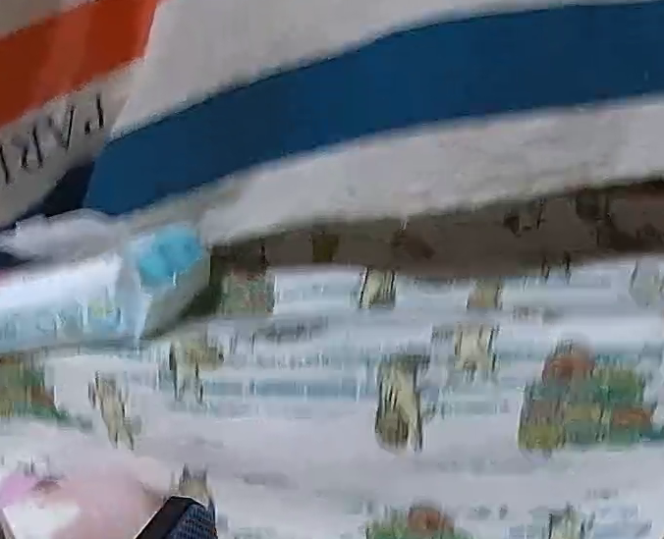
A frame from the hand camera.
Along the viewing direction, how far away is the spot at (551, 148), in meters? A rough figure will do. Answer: 0.32 meters
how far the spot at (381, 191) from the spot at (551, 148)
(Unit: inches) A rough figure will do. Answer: 4 inches
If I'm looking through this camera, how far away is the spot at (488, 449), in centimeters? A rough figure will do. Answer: 31 centimeters
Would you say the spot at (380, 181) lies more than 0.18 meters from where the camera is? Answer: yes
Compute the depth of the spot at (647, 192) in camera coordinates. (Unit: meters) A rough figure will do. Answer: 0.42 meters
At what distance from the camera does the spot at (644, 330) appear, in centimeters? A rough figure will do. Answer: 29 centimeters
